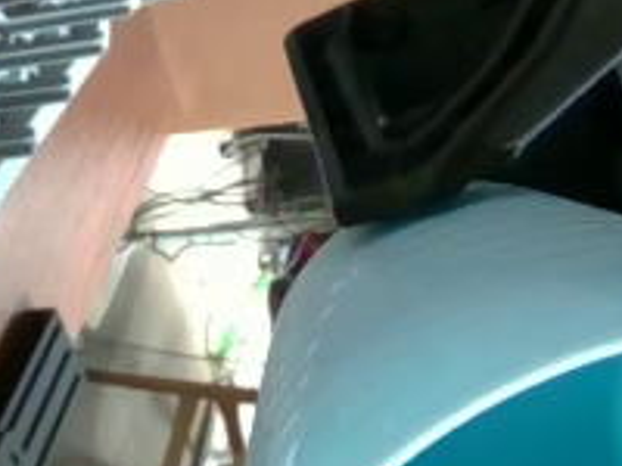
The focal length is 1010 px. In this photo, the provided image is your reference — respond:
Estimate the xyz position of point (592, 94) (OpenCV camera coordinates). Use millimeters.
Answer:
(52, -26, 193)

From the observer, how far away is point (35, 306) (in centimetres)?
62.0

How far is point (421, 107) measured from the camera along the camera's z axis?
17.4 cm

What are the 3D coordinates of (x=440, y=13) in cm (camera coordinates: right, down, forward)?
(2.2, -3.8, 17.6)

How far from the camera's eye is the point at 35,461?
1.851 feet

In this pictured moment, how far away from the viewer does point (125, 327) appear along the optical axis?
2816mm

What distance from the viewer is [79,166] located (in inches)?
27.45

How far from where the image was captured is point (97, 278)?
716mm

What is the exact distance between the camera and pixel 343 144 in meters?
0.16

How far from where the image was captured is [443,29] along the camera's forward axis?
175mm

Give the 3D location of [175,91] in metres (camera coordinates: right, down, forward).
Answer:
(-0.124, -0.127, 0.902)

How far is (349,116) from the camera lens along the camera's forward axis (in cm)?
16.4
